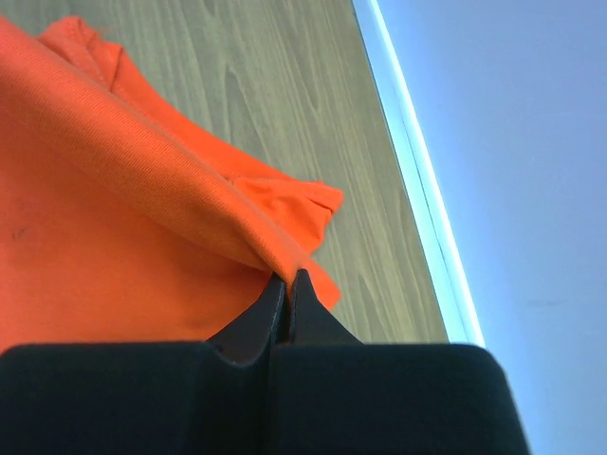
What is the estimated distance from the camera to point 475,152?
0.33m

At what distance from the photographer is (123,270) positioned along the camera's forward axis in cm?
17.6

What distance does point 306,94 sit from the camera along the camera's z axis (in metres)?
0.33

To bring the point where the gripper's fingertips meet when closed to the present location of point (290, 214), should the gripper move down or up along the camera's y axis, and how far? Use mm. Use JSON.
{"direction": "up", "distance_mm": 31}

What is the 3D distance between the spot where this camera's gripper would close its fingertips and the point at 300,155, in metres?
0.18

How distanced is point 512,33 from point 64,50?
318mm

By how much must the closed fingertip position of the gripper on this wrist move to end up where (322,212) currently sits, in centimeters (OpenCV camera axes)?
(1.8, -3.3, 13.5)

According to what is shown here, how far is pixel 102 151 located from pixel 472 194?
12.15 inches

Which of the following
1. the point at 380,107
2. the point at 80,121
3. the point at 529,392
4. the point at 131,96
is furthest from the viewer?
the point at 380,107

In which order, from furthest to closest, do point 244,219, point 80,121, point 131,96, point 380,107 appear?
point 380,107 > point 131,96 > point 244,219 > point 80,121

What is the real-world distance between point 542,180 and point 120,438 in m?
0.32

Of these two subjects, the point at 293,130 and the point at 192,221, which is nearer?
the point at 192,221

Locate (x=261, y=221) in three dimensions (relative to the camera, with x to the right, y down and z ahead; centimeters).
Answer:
(-1.6, -0.3, 13.5)

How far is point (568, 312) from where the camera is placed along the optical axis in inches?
10.82

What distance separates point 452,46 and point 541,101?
0.336 feet

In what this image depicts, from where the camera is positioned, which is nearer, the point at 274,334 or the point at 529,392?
the point at 274,334

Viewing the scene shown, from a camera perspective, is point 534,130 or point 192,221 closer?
point 192,221

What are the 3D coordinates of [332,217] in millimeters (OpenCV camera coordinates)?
(22, -10, 303)

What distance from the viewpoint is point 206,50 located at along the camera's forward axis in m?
0.30

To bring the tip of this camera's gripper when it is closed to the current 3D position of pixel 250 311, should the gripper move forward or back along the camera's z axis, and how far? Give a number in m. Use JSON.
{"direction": "back", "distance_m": 0.049}

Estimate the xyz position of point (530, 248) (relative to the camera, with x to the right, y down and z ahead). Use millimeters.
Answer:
(179, 15, 295)

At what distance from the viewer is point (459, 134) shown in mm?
341

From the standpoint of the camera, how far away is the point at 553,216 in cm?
27.7

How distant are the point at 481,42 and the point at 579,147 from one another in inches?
4.82

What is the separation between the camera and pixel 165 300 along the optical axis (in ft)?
0.59

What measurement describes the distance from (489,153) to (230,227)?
0.27 meters

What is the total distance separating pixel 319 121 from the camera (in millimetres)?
325
